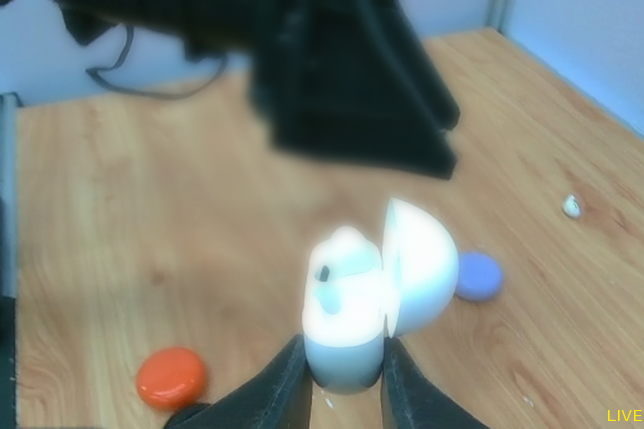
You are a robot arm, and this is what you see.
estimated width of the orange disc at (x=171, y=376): 4.9 centimetres
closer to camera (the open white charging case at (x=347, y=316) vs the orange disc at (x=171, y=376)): The open white charging case
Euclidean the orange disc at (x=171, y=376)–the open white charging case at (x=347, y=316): 27.6 centimetres
